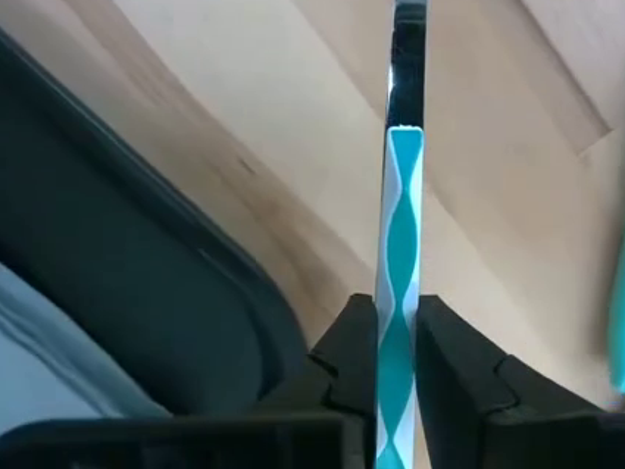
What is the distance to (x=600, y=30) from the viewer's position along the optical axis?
141 millimetres

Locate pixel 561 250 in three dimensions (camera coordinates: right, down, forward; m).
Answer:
(0.087, 0.006, 0.161)

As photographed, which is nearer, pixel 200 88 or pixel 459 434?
pixel 459 434

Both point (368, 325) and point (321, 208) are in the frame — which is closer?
point (368, 325)

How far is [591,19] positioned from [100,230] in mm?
175

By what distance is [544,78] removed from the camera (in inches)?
5.78

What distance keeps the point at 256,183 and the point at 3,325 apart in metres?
0.10

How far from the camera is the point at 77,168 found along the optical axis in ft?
0.55

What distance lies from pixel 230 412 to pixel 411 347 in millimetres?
116

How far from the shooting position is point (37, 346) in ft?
0.59

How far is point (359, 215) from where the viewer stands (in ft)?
0.54

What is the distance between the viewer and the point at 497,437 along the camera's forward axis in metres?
0.05

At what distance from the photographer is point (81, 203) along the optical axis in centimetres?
17.2

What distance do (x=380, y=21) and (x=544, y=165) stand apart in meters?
0.07

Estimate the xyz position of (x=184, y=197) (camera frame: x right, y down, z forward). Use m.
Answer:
(-0.040, -0.012, 0.156)

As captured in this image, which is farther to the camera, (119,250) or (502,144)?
(119,250)

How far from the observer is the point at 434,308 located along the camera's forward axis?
0.10 m

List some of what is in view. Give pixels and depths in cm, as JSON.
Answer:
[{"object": "teal-striped utensil handle", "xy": [400, 230], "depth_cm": 9.5}]
